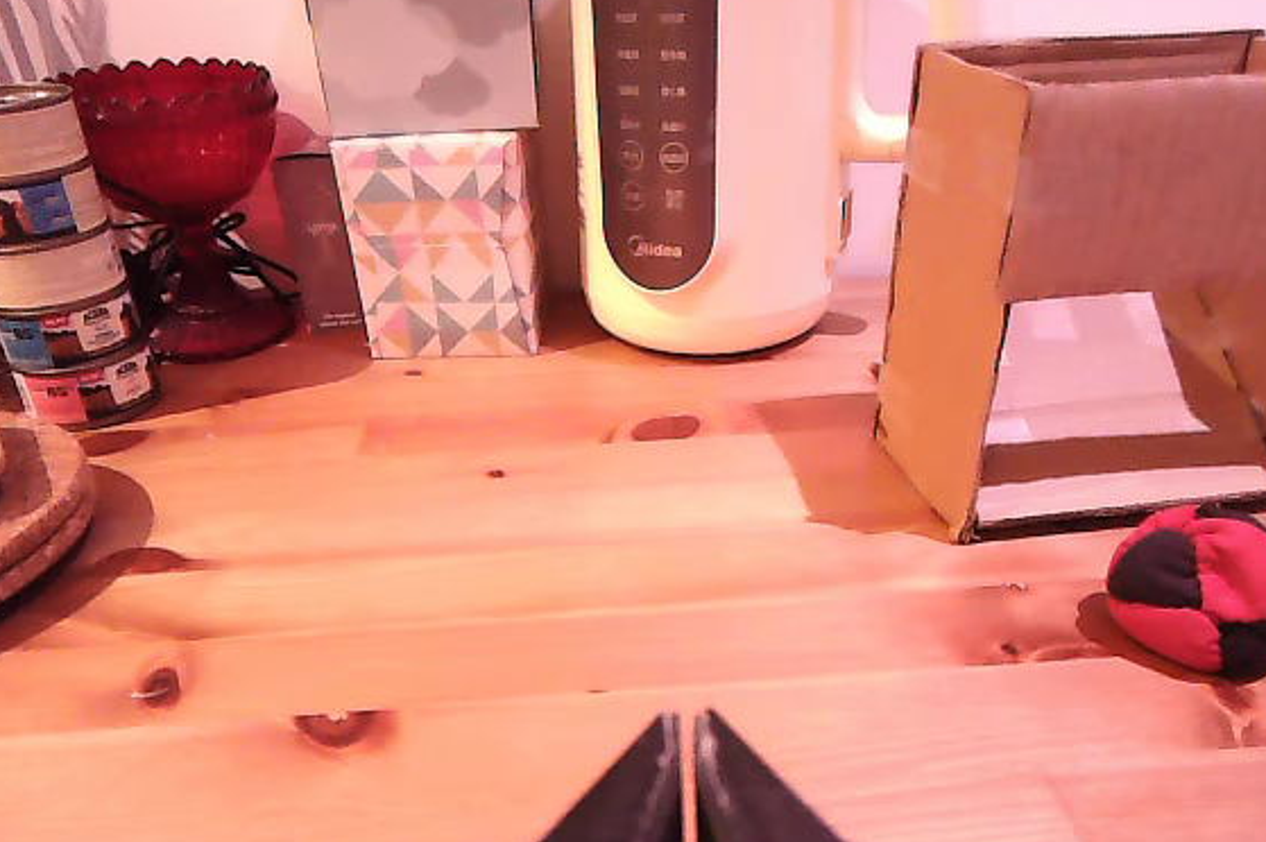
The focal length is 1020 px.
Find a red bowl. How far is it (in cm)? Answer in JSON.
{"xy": [173, 136], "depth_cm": 53.4}
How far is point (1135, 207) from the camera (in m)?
0.359
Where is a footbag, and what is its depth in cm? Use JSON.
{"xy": [1208, 591], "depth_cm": 33.7}
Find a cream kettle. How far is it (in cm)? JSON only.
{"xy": [707, 148], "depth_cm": 51.8}
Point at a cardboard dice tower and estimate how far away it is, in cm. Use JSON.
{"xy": [1151, 182], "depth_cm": 35.5}
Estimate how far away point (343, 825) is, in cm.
29.9
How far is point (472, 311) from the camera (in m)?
0.602
